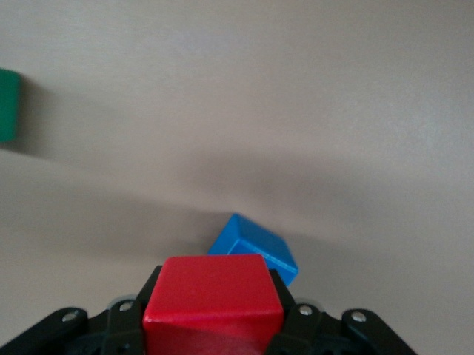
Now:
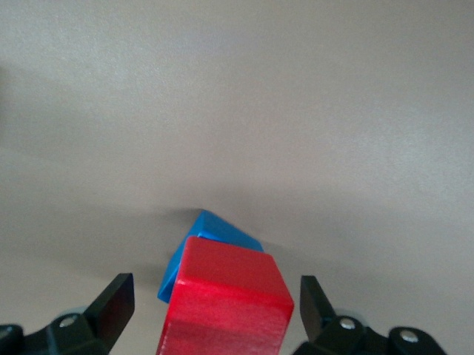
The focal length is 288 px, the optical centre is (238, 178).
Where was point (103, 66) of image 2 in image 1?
[138, 81]
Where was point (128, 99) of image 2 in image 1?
[162, 111]
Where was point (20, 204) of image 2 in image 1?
[70, 207]
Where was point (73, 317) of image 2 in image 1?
on the gripper
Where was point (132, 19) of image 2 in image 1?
[164, 36]
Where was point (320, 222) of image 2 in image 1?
[337, 218]
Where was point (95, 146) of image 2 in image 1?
[134, 154]
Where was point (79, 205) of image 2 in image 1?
[121, 208]
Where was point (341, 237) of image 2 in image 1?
[356, 231]
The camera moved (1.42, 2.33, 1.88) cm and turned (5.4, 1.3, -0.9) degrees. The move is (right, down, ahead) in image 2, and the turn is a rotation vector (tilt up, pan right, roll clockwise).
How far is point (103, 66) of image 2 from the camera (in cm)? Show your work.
Match in image 1: (138, 81)
Lens distortion: small
Corrected for the turn = (138, 81) rotated by (-5.4, -1.3, 0.9) degrees = (135, 108)
Disparity in y = 108 − 66 = 42 px
Pixels from centre = 108 − 178 = -70 px
Depth = (focal length × move down − pixels from centre × move ahead) ÷ disparity = (288 × 2.33 − (-70) × 1.88) ÷ 42 = (671.04 − (-131.6)) ÷ 42 = 802.64 ÷ 42 = 19.1 cm
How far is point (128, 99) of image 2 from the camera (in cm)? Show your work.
Match in image 1: (162, 111)
Lens distortion: small
Corrected for the turn = (162, 111) rotated by (-5.4, -1.3, 0.9) degrees = (157, 138)
Disparity in y = 138 − 99 = 39 px
Pixels from centre = 138 − 178 = -40 px
Depth = (focal length × move down − pixels from centre × move ahead) ÷ disparity = (288 × 2.33 − (-40) × 1.88) ÷ 39 = (671.04 − (-75.2)) ÷ 39 = 746.24 ÷ 39 = 19.1 cm
